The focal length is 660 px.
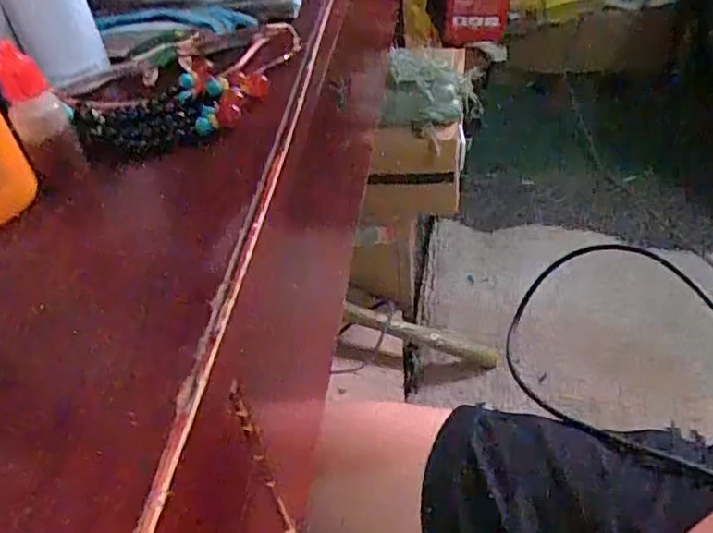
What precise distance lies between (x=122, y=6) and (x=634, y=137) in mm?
1148

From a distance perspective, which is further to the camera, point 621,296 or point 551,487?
point 621,296

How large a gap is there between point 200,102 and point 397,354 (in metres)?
0.773

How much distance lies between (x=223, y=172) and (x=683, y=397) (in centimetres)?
95.8

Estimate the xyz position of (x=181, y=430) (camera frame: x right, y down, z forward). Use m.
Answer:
(-0.051, 0.048, 0.192)

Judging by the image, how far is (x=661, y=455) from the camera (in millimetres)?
404

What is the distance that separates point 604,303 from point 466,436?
775 mm

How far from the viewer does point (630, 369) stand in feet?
3.571

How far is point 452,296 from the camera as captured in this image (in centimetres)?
121.8

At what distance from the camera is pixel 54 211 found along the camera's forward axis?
0.972 ft

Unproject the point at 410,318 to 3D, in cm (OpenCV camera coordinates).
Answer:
(9.1, 8.7, 111.2)

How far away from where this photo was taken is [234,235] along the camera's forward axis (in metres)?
0.300

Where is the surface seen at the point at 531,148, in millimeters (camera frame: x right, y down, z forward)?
(346, -234, 1301)

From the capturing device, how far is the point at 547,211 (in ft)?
4.725

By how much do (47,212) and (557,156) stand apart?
1178 mm

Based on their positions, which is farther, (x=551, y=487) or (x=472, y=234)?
(x=472, y=234)

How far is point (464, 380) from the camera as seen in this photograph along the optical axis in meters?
1.078

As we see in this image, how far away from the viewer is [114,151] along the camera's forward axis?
0.983 ft

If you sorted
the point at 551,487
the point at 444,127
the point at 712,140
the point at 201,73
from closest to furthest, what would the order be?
the point at 201,73 → the point at 551,487 → the point at 444,127 → the point at 712,140

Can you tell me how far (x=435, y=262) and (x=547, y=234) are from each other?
23.5 cm

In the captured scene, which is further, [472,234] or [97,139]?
[472,234]

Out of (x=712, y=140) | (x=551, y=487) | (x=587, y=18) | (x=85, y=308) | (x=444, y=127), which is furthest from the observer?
(x=587, y=18)

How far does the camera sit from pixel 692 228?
1271 mm
